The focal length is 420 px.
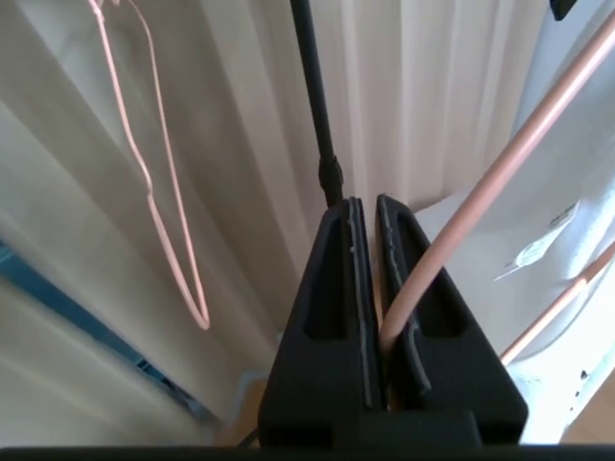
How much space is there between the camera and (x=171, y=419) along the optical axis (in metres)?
1.066

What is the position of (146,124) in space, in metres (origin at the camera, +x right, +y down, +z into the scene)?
(-0.225, -0.148, 0.598)

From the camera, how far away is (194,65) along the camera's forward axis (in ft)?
1.943

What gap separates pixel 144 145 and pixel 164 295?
1.117 feet

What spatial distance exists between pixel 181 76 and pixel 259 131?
17.6cm

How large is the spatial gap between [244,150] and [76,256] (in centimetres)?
30.9

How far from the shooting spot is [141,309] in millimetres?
795

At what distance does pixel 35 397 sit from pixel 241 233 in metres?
0.472

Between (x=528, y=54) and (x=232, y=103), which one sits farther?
(x=528, y=54)

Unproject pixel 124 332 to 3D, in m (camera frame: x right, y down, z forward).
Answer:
(-0.332, 0.186, 0.779)

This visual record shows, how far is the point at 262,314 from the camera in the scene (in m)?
1.083

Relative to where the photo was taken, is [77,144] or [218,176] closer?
[77,144]

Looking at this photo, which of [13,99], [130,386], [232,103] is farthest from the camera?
[130,386]

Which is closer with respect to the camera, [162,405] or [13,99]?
[13,99]

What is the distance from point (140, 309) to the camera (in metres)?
0.795

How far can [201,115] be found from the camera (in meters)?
0.643

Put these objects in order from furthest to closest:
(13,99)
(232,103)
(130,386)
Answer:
(130,386) → (232,103) → (13,99)

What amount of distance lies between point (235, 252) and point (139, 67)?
425 mm

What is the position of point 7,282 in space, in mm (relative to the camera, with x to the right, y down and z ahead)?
(-414, 72, 599)

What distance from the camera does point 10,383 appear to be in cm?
72.8

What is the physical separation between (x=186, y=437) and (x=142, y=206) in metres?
0.763

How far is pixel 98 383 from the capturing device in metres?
0.842

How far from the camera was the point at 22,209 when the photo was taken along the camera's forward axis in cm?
55.1
